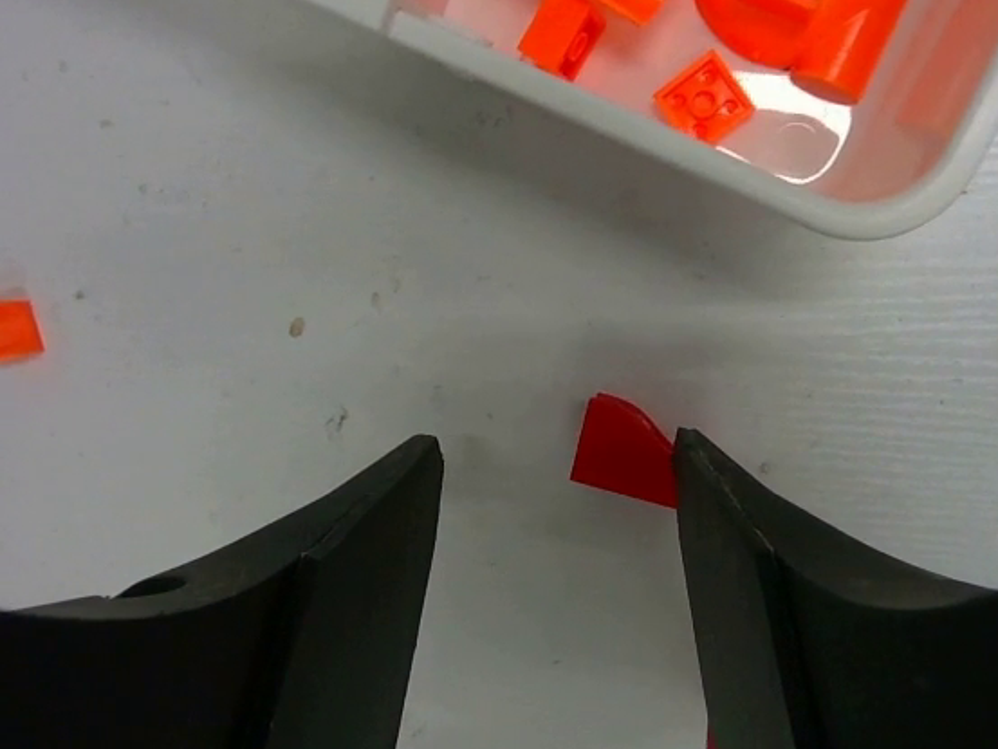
**Trimming the image from the top edge downward, which of the orange square lego at <704, 101> or the small orange lego at <22, 342> stays visible longer?**
The small orange lego.

**To drag the small orange lego at <22, 342> away from the orange square lego at <704, 101>, should I pull it rightward in the picture?**
No.

**To crop the orange square lego at <704, 101> out of the photo while keeping the small orange lego at <22, 342>, which edge should you trim from: top or bottom?**
Top.

**If a spotlight crossed the photo starting at the left edge, would it light the orange square lego at <704, 101> after or before lighting the centre?**
After.

